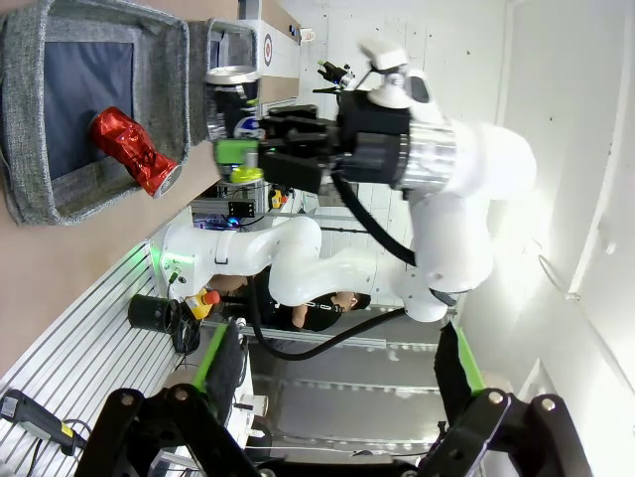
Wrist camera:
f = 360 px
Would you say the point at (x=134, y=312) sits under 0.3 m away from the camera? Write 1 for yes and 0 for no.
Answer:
0
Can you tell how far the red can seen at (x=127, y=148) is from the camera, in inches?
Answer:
14.2 in
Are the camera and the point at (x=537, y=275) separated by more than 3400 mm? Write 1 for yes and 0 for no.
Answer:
0
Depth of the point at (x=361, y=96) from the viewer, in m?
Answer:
0.332 m
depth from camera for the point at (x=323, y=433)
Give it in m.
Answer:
2.770 m
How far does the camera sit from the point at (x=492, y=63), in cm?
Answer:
310.6 cm
